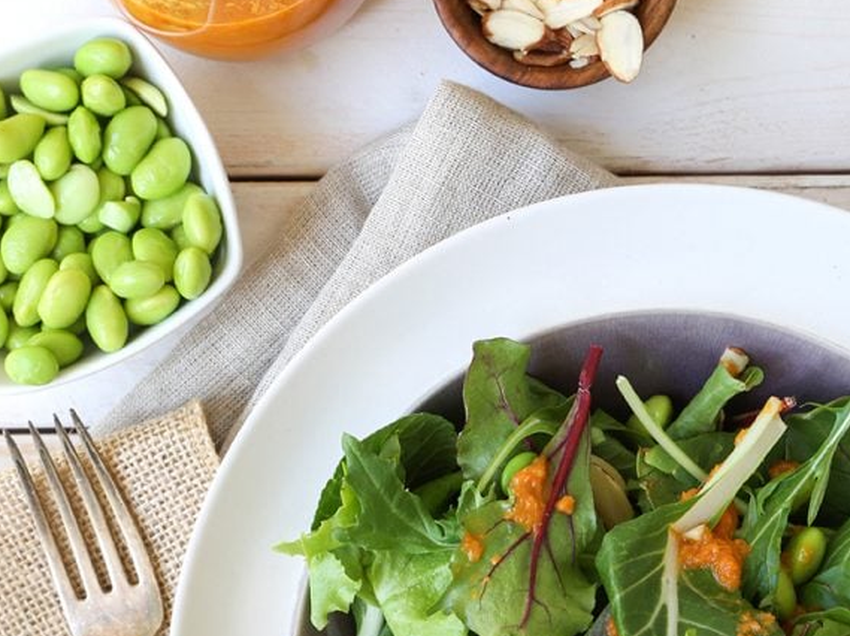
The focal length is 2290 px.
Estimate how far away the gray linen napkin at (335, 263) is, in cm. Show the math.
Edge pixels: (107, 430), (541, 131)
Real span ≈ 14.1 cm
Apparent span = sqrt((541 - 107)^2 + (430 - 131)^2) = 527 px
Distance from the camera = focal length * real span / apparent span = 2290 * 14.1 / 527 = 61.3 cm
